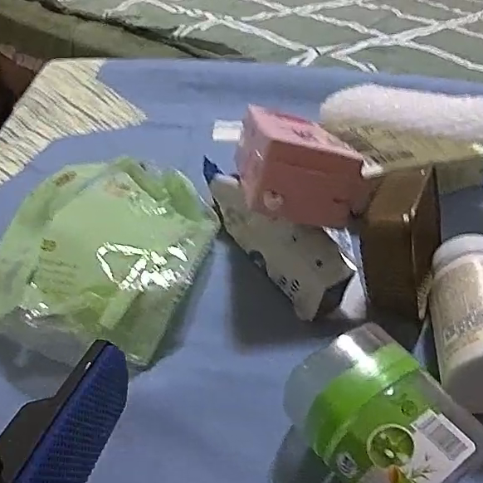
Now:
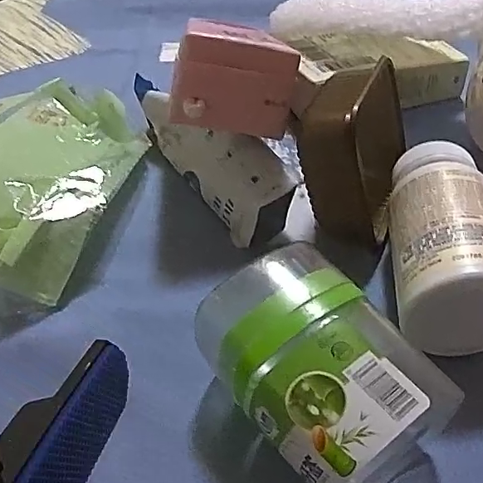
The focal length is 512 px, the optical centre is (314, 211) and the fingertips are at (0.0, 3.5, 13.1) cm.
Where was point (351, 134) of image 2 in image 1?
[408, 235]
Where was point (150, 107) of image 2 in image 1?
[219, 190]
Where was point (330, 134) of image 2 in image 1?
[391, 234]
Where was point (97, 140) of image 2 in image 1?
[168, 215]
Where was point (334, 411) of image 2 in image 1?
[405, 454]
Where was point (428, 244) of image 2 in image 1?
[468, 324]
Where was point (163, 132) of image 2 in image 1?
[229, 212]
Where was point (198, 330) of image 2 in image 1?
[288, 394]
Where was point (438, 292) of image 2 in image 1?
[475, 363]
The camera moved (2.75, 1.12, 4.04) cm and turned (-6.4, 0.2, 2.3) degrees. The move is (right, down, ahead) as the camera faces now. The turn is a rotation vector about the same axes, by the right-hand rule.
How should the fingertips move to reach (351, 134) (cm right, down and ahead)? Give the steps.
In image 1: (408, 235)
Lens distortion: small
With the camera's turn undone = (408, 235) rotated by (6.4, -0.2, -2.3) degrees = (406, 174)
Parallax in x = 406 - 351 = 55 px
Pixels from centre = 406 - 314 = 92 px
Depth = (focal length * move right - pixels from centre * move ahead) / parallax = (512 * 2.75 - 92 * 4.04) / 55 = (1408 - 371.68) / 55 = 1036.32 / 55 = 18.8 cm
Right of the camera = (x - centre x) * depth / focal length = (351 - 314) * 18.8 / 512 = 1.4 cm
Down from the camera = (y - centre y) * depth / focal length = (134 - 211) * 18.8 / 512 = -2.8 cm
Offset = (right, down, depth) - fingertips = (1.4, -2.8, 18.8) - (0.0, 3.5, 13.1) = (1.4, -6.3, 5.7) cm
Between the fingers? no
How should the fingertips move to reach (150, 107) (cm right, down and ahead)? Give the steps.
In image 1: (219, 190)
Lens distortion: too large to triangulate
Depth: about 25.8 cm
Right of the camera: about -8.7 cm
Down from the camera: about -5.5 cm
Offset = (right, down, depth) - fingertips = (-8.7, -5.5, 25.8) - (0.0, 3.5, 13.1) = (-8.7, -9.0, 12.7) cm
Between the fingers? no
